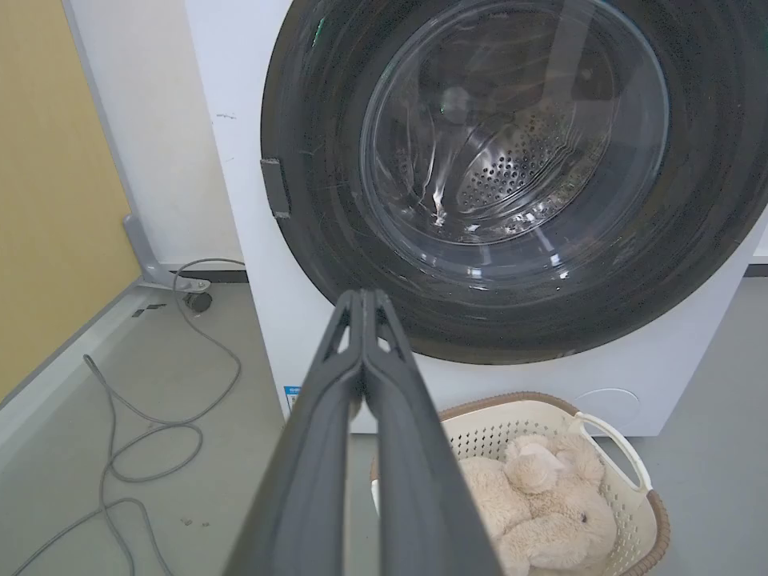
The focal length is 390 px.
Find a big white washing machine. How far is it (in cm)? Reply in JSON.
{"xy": [508, 158], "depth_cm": 45.4}
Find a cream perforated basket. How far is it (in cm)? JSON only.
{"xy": [483, 422], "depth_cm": 54.9}
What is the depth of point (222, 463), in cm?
66.5
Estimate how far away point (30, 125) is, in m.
0.744
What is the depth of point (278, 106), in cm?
36.2
